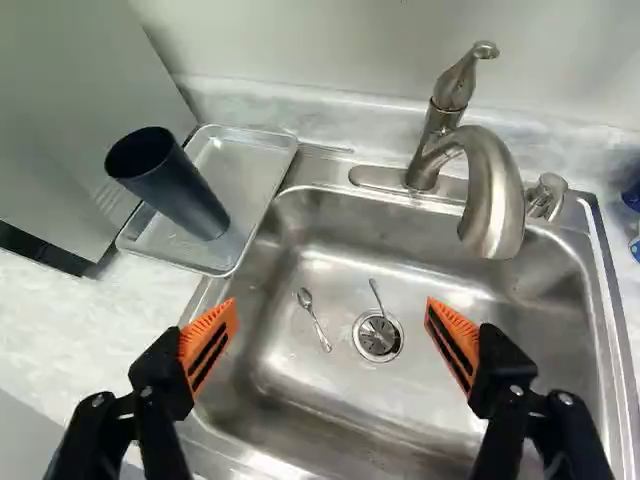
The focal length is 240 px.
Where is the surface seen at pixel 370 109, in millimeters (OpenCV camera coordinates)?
(75, -253, 429)

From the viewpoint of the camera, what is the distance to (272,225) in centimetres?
46.9

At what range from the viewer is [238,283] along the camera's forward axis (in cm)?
40.7

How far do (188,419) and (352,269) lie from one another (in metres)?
0.417

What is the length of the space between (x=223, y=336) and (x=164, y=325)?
0.274 metres

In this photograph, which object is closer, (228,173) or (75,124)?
(75,124)

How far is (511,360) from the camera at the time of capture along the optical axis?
0.110 meters

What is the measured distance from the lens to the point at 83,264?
1.190 ft

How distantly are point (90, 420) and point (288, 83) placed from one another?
0.529 meters

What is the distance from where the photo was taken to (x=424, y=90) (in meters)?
0.402

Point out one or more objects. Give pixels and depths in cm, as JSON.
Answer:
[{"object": "metal tray", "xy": [251, 161], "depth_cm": 50.2}, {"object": "faucet", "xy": [490, 200], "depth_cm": 19.3}, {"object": "spoon", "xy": [315, 318], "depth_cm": 56.3}, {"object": "dark blue cup", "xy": [175, 191], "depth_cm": 30.8}, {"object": "sink basin", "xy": [291, 375], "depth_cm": 51.3}]

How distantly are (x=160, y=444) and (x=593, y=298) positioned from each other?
0.516 meters

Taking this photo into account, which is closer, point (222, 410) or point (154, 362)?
point (154, 362)

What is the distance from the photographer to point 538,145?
397mm

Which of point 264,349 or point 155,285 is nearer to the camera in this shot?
point 155,285

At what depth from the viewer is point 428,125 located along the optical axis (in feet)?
1.082

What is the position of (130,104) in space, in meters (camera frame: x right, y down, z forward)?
(-0.321, -0.235, 0.377)

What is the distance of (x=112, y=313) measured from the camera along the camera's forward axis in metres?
0.376
